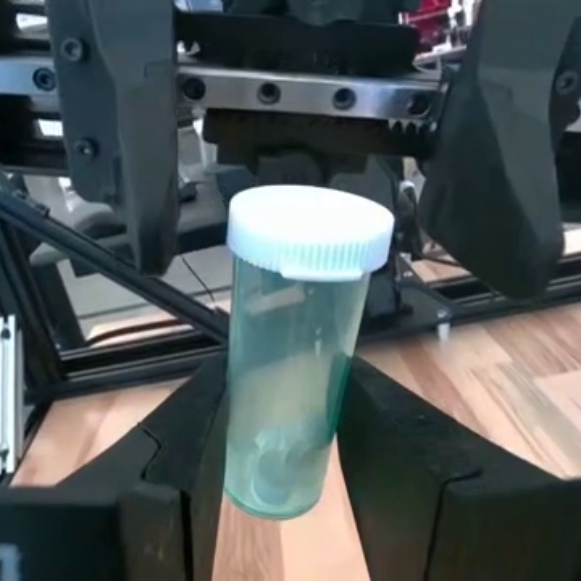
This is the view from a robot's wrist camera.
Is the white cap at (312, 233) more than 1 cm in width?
yes

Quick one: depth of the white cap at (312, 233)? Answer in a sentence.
The estimated depth of the white cap at (312, 233) from the camera is 7.9 cm.

